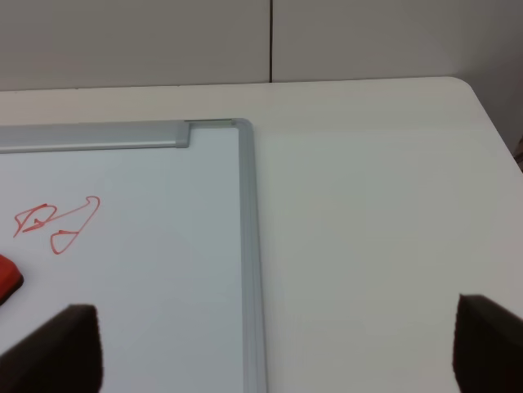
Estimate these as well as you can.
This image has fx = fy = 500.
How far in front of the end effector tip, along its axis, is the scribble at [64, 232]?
342 mm.

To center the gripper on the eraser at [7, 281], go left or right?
Left.

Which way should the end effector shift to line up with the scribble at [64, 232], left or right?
Left.

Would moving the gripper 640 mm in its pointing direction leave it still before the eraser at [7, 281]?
No.

